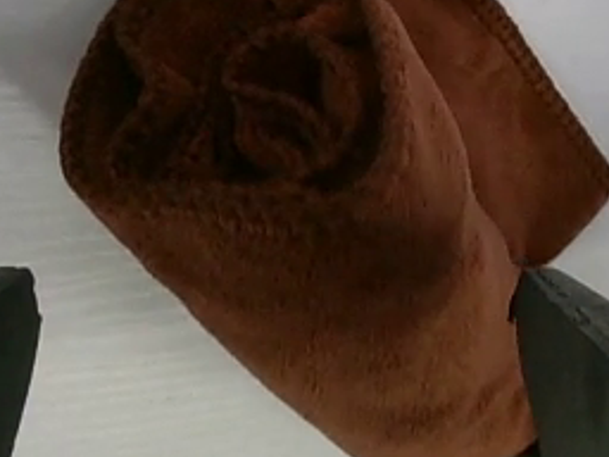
### What is the distance between the camera and the surface at (512, 17)? I need it in centimetres. Reply in plain English.
The camera's distance to the surface at (512, 17) comes out to 24.6 cm.

### What's the camera's distance to the surface at (308, 208)? I need it in centimetres. Reply in plain English.
The surface at (308, 208) sits 16.7 cm from the camera.

### The surface at (220, 165) is how far from the camera? I need it in centimetres. Reply in plain English.
In camera coordinates, the surface at (220, 165) has a depth of 17.9 cm.

### How far apart are the surface at (481, 122) and the surface at (308, 208) in real space, point to point? I need it in centimetres. Reply in plain English.
The actual distance between the surface at (481, 122) and the surface at (308, 208) is close to 9.2 cm.

### I want to know how far the surface at (265, 396) is from the camera. I need it in centimetres. Reply in plain English.
The surface at (265, 396) lies at roughly 27.3 cm from the camera.

### What's the distance from my viewpoint to the surface at (74, 132)? I need it in centimetres. Reply in plain English.
The camera's distance to the surface at (74, 132) comes out to 18.9 cm.

### Please determine how far apart the surface at (74, 132) and the surface at (29, 53) are. I need it in centimetres. Reply in plain English.
Going straight from the surface at (74, 132) to the surface at (29, 53) covers 2.0 cm.

